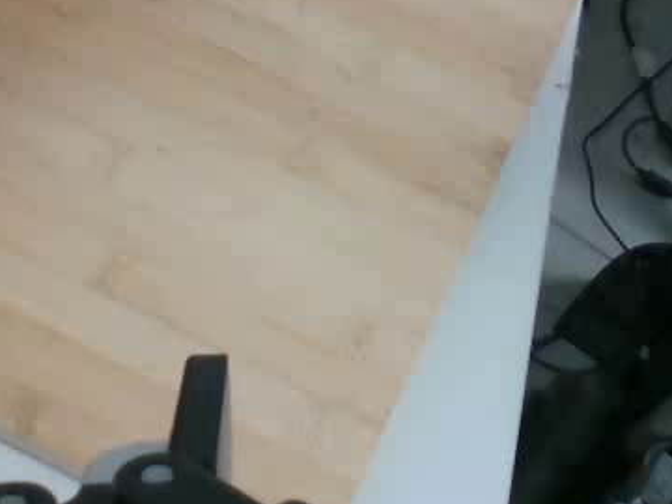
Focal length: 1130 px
closer to camera: the point at [594, 155] or the board @ [198, 163]? Reply in plain English.

The board @ [198, 163] is nearer the lens.

closer to camera: the point at [471, 148] or the point at [663, 256]? Reply in plain English.

The point at [471, 148] is nearer the lens.

closer to camera: the point at [247, 73] or the point at [146, 439]? Reply in plain English.

The point at [146, 439] is nearer the lens.

Where along the depth axis is the point at [70, 0], counting from the camera? Reply in plain English.

21.7 in.

Where along the depth axis is the point at [238, 126], counting from the camera? Reply in plain English.

About 21.1 in.

I'd like to know the distance between the point at [70, 0] and the point at [146, 439]. Reply in plain English.

~9.0 in

